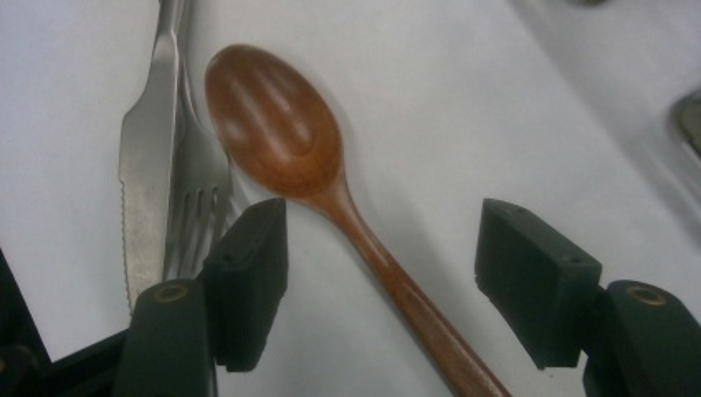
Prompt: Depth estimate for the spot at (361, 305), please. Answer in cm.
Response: 14.0cm

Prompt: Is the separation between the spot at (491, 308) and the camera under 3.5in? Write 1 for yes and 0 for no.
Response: 0

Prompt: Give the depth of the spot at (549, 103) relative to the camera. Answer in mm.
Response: 145mm

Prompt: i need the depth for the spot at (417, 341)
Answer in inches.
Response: 5.4in

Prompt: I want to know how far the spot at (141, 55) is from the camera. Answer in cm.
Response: 15.7cm

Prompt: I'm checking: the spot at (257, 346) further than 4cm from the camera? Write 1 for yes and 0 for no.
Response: 1

